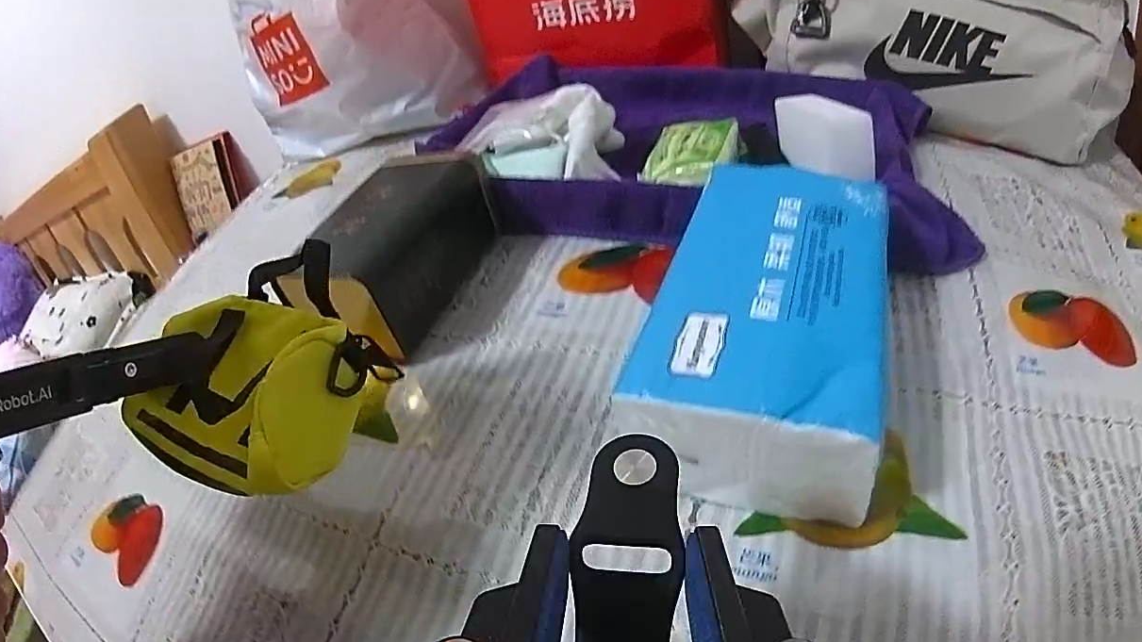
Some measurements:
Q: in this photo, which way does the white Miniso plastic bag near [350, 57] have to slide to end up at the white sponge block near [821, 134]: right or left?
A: right
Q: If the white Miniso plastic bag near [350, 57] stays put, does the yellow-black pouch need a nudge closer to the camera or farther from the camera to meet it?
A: farther
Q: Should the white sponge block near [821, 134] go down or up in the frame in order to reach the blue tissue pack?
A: down
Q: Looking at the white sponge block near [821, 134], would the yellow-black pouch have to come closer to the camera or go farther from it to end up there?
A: farther
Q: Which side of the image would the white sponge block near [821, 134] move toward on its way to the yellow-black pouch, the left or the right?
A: left
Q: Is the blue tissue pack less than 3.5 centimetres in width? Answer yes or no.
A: no
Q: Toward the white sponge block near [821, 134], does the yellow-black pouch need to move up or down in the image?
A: up
